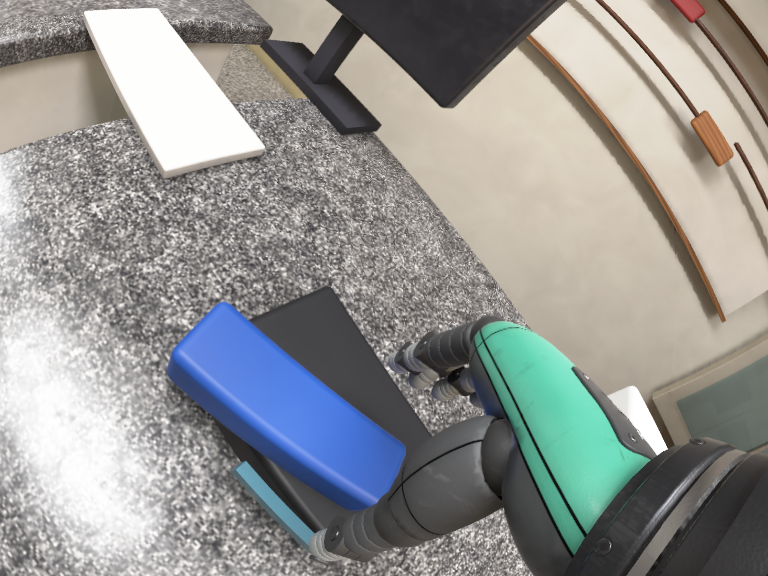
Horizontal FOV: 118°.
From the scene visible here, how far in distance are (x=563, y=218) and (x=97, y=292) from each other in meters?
2.141

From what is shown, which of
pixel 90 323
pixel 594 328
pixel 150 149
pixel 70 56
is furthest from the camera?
pixel 594 328

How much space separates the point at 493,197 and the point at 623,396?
176.4 centimetres

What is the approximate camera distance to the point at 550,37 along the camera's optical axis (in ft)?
4.842

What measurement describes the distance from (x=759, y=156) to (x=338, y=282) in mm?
2141

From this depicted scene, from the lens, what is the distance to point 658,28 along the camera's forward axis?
3.760 feet

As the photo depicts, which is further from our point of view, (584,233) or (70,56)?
(584,233)

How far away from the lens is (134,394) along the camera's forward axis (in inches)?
10.05

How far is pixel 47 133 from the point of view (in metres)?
0.516

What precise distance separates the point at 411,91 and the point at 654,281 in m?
1.858

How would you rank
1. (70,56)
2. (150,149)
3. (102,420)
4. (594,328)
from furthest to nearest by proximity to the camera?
1. (594,328)
2. (70,56)
3. (150,149)
4. (102,420)

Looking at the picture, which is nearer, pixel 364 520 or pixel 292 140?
pixel 364 520

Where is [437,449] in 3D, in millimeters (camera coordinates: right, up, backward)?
(15, -45, -95)

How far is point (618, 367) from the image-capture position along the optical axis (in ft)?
6.763

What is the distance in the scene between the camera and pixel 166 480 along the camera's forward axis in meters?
0.237

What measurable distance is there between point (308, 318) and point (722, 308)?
2.289 metres

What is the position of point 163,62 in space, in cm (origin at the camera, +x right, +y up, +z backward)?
(-34.1, 34.9, -43.0)

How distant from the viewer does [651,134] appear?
4.637ft

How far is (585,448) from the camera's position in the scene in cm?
6.8

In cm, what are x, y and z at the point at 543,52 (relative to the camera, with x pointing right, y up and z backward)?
(81.8, 120.7, -151.9)

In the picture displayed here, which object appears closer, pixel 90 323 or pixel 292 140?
pixel 90 323

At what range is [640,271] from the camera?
5.846 ft

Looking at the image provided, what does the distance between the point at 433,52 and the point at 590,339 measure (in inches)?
84.91
